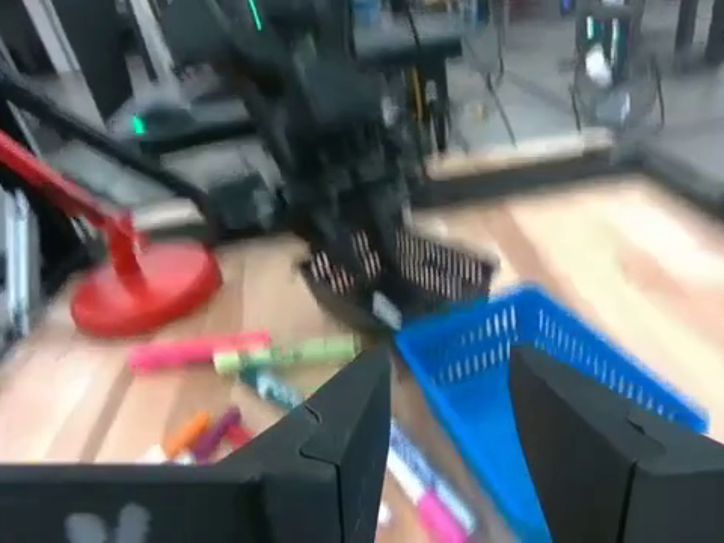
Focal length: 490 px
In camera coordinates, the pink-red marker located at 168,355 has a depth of 41.4 cm.
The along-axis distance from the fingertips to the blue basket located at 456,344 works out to 21.2 cm.
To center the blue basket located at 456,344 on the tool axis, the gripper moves 2.5 cm right and 11.2 cm down.
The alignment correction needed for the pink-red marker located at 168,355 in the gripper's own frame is 21.2 cm left and 15.3 cm down.
